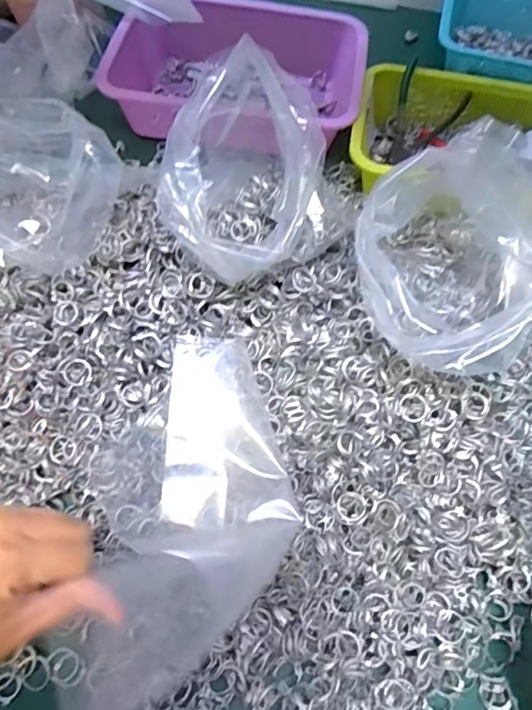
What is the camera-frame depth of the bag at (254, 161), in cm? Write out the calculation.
Edges: (200, 78), (344, 236)
Physical span across the line of sight ~ 16.8 cm
Span in pixels = sqrt((344 - 200)**2 + (236 - 78)**2) = 214 px
Focal length ~ 540 px
Distance from the camera = focal length * physical span / span in pixels = 540 * 16.8 / 214 = 42.4 cm
